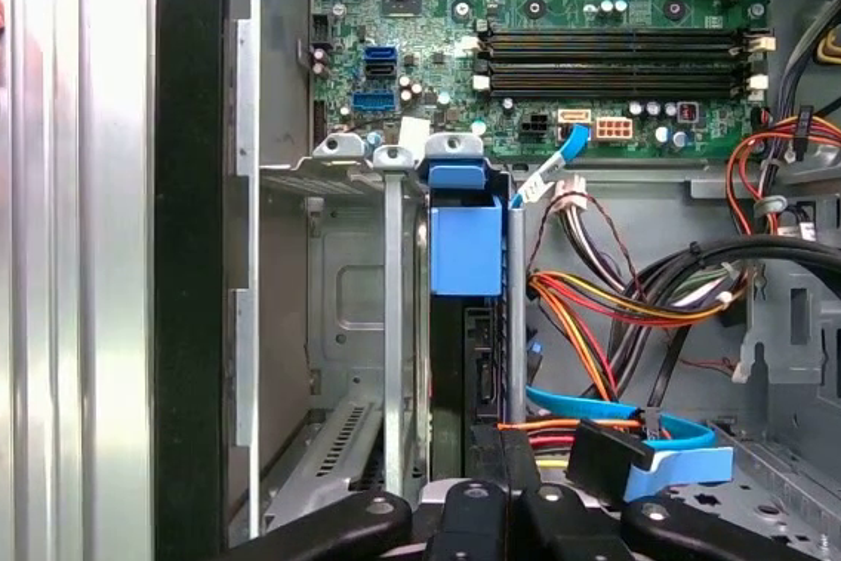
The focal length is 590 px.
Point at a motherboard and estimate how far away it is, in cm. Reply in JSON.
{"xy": [493, 3], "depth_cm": 31.6}
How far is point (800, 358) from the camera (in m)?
0.270
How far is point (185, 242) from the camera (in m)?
0.159
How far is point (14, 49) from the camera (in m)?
0.338
